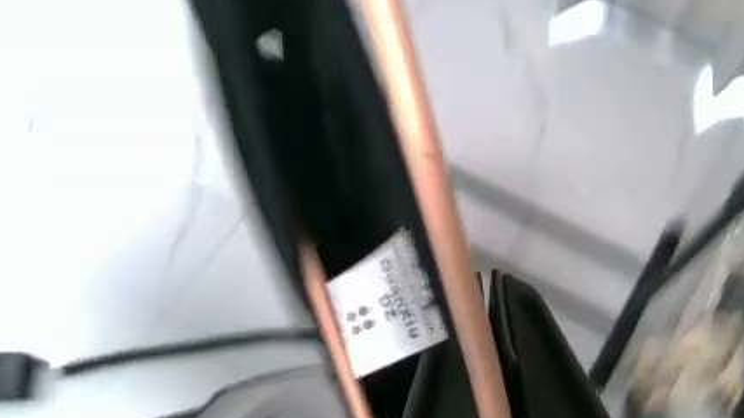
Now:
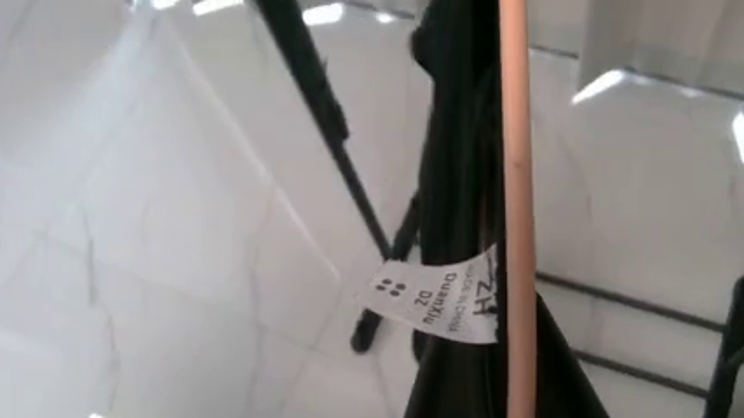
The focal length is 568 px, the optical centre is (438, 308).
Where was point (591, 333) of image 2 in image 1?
[517, 249]
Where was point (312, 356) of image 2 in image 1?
[242, 222]
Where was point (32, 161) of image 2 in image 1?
out of view
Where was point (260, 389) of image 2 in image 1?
[184, 244]
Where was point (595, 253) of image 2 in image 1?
[538, 173]
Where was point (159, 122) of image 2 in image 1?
out of view
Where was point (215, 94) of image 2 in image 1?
out of view
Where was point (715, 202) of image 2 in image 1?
[664, 146]
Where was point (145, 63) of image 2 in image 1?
out of view
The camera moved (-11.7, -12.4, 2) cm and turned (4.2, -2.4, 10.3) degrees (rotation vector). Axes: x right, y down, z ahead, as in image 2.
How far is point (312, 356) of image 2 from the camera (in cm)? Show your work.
In image 1: (242, 222)
Lens distortion: small
Corrected for the turn = (242, 222) rotated by (-4.2, 2.4, -10.3) degrees = (261, 298)
Parallax in y = 298 − 356 = -58 px
Pixels from centre = 298 − 308 = -10 px
Depth = (focal length × move down − pixels from centre × move ahead) ÷ parallax = (568 × (-12.4) − (-10) × 2) ÷ (-58) = (-7043.2 − (-20)) ÷ (-58) = -7023.2 ÷ (-58) = 121.1 cm
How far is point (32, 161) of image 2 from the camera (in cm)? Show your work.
In image 1: out of view, so can't triangulate
Depth by eye ≈ 145.7 cm
